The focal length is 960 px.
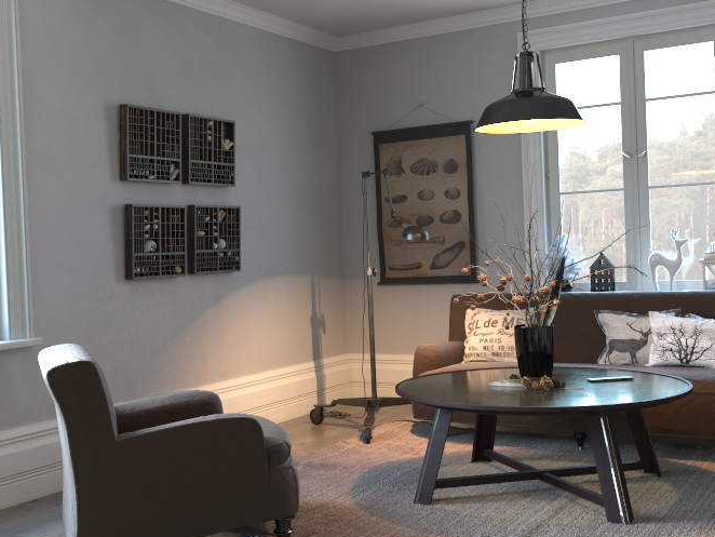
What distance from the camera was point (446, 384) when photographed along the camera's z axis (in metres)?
4.56

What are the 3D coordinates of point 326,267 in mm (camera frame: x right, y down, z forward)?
(-231, -8, 7098)

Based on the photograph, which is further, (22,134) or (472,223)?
(472,223)

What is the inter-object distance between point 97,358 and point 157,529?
5.96 ft

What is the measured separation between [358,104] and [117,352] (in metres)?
3.00

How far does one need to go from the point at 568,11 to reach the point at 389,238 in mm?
1977

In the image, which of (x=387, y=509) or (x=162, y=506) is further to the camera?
(x=387, y=509)

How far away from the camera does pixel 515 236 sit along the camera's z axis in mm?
6676

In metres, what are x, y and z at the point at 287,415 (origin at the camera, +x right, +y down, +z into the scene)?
(-0.48, 1.00, 6.50)

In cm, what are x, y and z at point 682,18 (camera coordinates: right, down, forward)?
(200, -154, 610)

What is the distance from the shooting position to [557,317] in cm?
591

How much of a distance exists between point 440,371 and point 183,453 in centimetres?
249

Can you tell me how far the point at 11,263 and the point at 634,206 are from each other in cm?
392

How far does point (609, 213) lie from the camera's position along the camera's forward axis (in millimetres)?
6417

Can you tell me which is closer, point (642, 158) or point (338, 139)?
point (642, 158)

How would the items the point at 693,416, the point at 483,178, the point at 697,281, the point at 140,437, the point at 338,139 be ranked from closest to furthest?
the point at 140,437
the point at 693,416
the point at 697,281
the point at 483,178
the point at 338,139

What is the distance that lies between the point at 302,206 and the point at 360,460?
236 centimetres

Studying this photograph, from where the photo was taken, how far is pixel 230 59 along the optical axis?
610cm

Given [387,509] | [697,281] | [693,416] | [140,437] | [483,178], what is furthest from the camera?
[483,178]

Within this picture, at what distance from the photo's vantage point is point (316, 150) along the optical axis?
23.0 feet

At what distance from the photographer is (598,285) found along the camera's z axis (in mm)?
6271

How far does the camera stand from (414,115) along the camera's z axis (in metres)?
7.01

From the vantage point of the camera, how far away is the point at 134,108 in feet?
17.0
